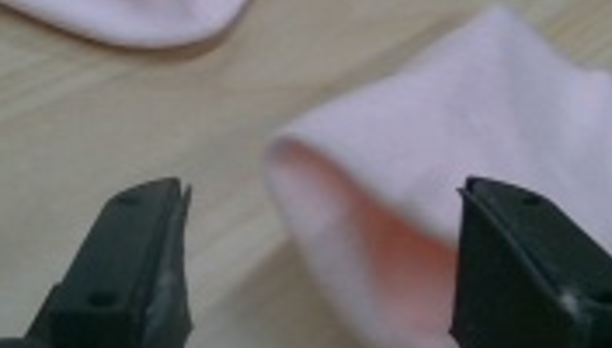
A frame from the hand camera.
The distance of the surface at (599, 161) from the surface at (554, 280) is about 9.5cm.
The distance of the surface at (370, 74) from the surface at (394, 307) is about 6.5cm.
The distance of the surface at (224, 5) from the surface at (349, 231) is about 7.2cm.
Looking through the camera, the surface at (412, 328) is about 12.3cm away.
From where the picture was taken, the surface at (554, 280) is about 7.8cm away.
